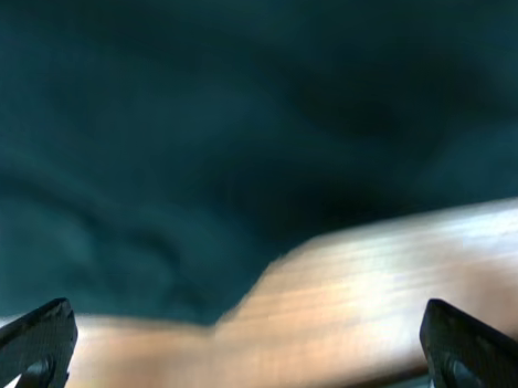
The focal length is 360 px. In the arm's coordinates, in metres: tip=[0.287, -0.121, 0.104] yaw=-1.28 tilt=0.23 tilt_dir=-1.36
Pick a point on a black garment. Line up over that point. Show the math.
Black garment: pixel (176, 128)
Spot straight below the gripper: (200, 155)
Error right in the picture ~ -0.012 m
Error up in the picture ~ 0.015 m
Picture right, in the arm's axes = (cos(yaw), sin(yaw)) = (cos(-1.28), sin(-1.28)) = (0.287, -0.958)
Picture up, in the arm's axes = (-sin(yaw), cos(yaw)) = (0.958, 0.287)
Move = error right * picture right + error up * picture up = -0.012 * (0.287, -0.958) + 0.015 * (0.958, 0.287) = (0.011, 0.016) m
Goal = tip + move = (0.287, -0.121) + (0.011, 0.016) = (0.298, -0.105) m
Length of the move = sqrt(0.011**2 + 0.016**2) = 0.019 m
Lined up before moving (within 0.02 m)? 0.019 < 0.02, so yes
